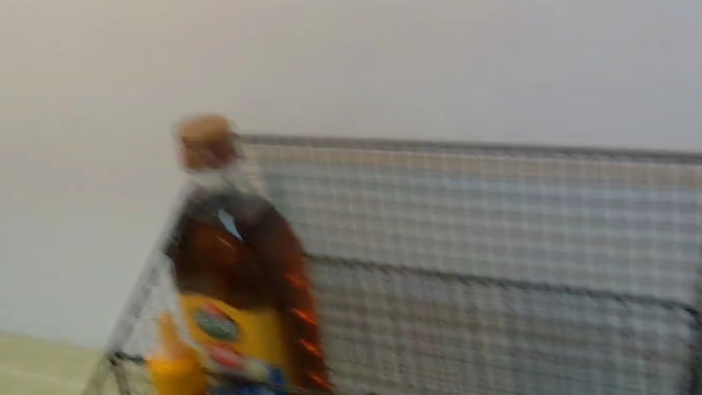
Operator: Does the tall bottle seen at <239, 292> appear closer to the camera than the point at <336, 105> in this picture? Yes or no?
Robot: yes
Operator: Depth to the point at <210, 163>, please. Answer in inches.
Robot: 20.1 in
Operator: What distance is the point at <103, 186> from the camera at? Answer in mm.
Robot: 811 mm
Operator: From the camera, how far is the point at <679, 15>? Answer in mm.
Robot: 532 mm
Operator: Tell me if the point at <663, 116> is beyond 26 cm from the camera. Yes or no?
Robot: yes
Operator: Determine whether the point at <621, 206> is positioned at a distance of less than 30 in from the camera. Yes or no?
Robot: yes
